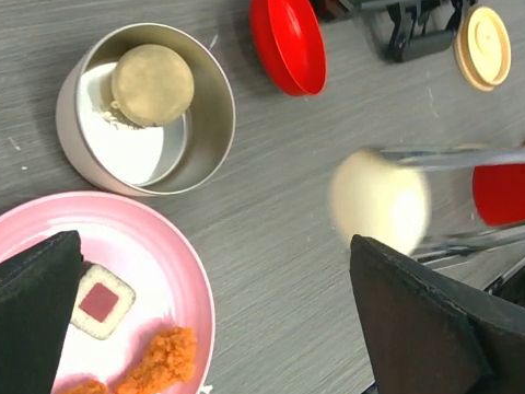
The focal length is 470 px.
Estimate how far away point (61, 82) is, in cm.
34.4
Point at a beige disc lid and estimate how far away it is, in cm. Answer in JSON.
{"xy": [482, 47], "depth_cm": 62.8}
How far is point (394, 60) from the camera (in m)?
0.54
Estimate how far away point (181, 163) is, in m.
0.38
